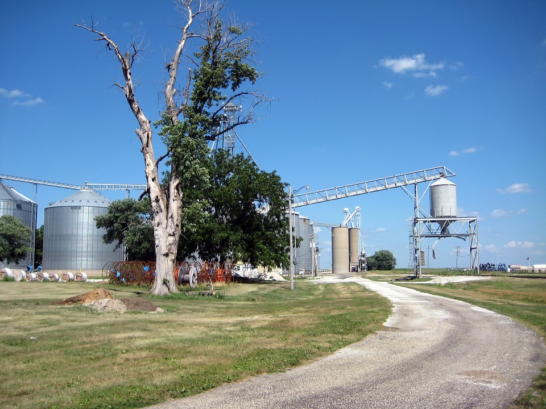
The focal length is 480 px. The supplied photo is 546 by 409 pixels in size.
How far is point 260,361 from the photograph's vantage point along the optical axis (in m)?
10.1

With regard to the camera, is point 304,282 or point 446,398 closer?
point 446,398

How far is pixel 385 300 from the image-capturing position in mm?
26391

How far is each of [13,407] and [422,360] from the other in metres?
7.78

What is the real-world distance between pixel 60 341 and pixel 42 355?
1764mm

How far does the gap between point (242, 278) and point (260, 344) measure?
126 feet

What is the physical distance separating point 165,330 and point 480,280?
163 feet

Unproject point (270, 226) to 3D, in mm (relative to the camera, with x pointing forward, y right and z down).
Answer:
(47875, -258, 2263)

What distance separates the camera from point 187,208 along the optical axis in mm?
30953

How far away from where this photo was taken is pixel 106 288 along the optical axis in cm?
3656

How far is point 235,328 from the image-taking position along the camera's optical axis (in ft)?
50.4

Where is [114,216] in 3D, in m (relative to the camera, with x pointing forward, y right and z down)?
(60.34, -20.11, 1.48)

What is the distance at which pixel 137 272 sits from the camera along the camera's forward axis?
41.9m

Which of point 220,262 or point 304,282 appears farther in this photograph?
point 304,282

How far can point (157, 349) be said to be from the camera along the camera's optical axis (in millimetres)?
11367

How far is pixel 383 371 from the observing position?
9.30m

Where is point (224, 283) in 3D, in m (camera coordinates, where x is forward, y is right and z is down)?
(44.06, -4.51, 7.36)

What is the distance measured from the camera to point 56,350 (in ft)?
36.3

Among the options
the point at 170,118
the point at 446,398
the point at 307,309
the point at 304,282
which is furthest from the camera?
the point at 304,282

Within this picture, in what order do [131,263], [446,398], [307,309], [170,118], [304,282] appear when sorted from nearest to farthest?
[446,398]
[307,309]
[170,118]
[131,263]
[304,282]

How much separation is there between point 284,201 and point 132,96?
2174cm

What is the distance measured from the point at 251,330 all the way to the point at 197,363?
4987 millimetres

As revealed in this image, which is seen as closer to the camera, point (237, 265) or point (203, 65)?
point (203, 65)
